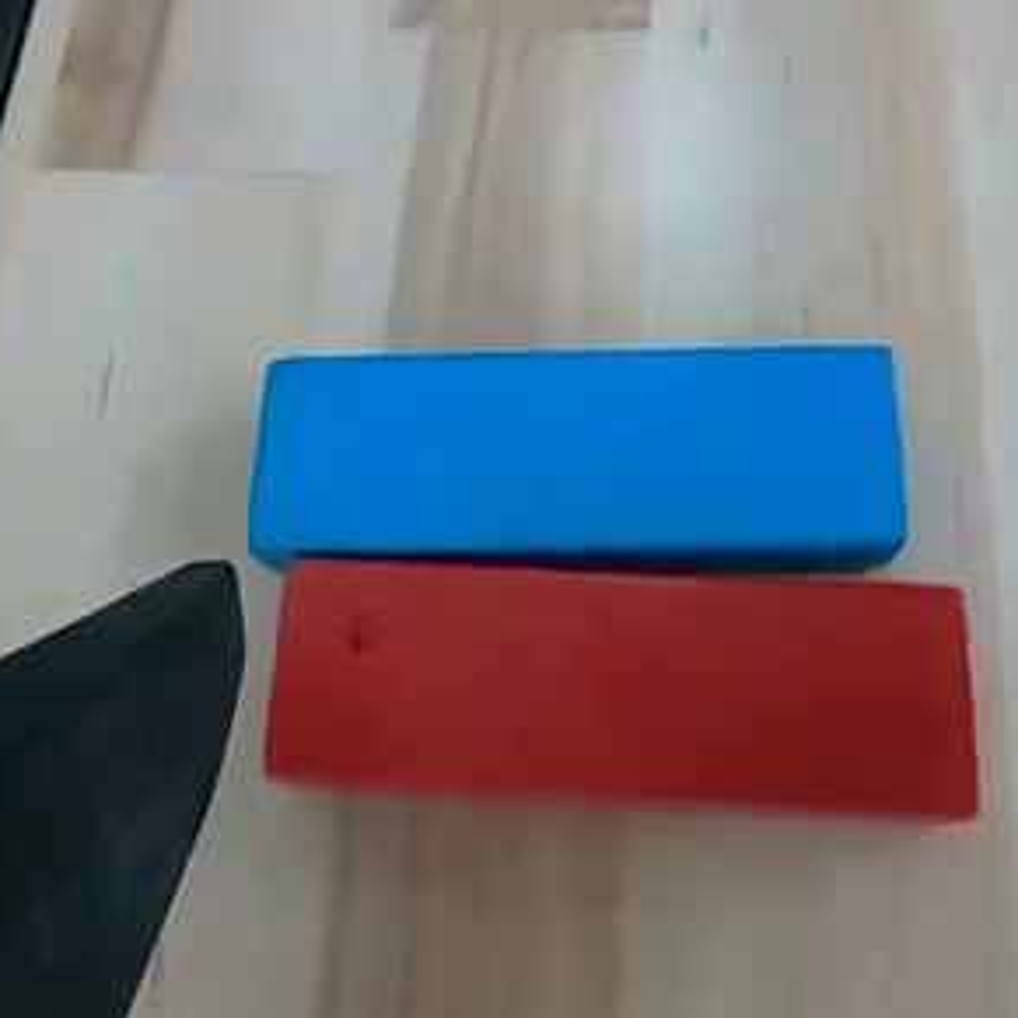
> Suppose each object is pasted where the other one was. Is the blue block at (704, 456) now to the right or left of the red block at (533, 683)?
Left
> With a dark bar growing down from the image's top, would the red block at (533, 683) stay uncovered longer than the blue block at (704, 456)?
Yes
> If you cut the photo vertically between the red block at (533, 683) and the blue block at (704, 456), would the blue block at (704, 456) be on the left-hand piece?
No
